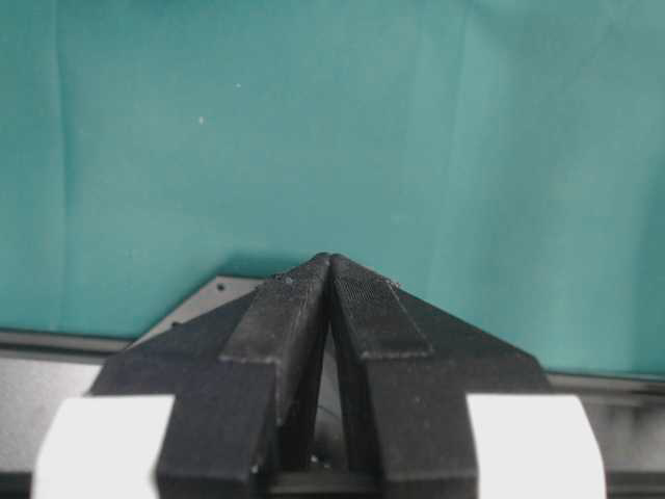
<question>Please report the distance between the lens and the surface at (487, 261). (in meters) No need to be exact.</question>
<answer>0.41 m</answer>
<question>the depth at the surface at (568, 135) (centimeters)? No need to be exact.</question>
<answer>39 cm</answer>
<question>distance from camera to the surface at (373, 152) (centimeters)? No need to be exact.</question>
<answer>39 cm</answer>
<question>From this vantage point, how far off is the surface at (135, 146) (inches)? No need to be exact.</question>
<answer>15 in</answer>
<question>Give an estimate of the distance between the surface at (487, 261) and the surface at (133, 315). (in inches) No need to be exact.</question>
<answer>9 in</answer>
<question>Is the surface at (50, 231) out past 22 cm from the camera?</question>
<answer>Yes</answer>
